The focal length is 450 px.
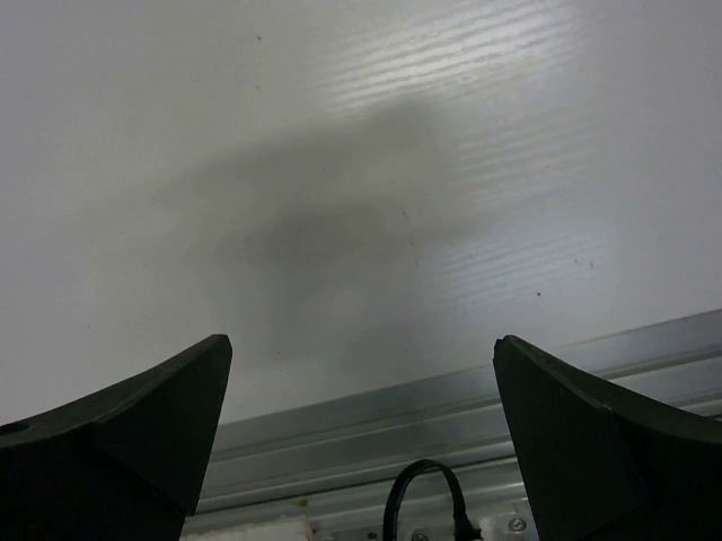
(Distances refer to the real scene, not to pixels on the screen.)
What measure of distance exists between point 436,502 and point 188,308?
18.5 cm

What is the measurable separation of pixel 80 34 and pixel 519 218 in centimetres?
22.0

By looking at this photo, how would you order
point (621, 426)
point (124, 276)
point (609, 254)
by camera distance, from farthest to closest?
1. point (124, 276)
2. point (609, 254)
3. point (621, 426)

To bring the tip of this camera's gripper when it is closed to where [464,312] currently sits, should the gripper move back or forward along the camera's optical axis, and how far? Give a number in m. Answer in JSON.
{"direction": "forward", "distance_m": 0.086}

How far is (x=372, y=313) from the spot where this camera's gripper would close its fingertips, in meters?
0.090

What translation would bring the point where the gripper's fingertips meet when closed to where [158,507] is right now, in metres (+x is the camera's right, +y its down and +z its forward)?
(-0.044, 0.030, -0.052)

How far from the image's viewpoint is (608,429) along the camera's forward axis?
0.079 m

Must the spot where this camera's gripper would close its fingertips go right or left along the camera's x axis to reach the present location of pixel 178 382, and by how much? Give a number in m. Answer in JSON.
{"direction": "left", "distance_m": 0.043}

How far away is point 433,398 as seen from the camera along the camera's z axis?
0.255 m

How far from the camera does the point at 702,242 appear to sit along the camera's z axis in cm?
21.2

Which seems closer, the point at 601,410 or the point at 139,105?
the point at 601,410

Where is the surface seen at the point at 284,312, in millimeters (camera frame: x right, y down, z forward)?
(-46, 20, 242)

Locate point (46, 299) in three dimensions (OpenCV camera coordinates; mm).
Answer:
(-183, 13, 249)

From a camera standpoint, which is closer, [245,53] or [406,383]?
[245,53]

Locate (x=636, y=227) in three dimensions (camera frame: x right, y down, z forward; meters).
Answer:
(0.129, -0.024, 0.212)

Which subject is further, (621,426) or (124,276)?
(124,276)

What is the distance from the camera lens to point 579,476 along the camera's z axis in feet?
0.296

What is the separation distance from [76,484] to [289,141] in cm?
17.0

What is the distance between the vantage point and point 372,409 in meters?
0.262

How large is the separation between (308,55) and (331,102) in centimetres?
2.2

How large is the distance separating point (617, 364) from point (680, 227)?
7.9 cm

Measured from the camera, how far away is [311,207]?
0.722 ft

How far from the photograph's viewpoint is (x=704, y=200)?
0.205 m

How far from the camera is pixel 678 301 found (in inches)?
8.81

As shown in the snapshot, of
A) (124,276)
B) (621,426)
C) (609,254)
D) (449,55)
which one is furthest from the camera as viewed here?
(124,276)

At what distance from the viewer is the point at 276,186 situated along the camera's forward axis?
8.56 inches

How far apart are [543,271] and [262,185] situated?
0.146 metres
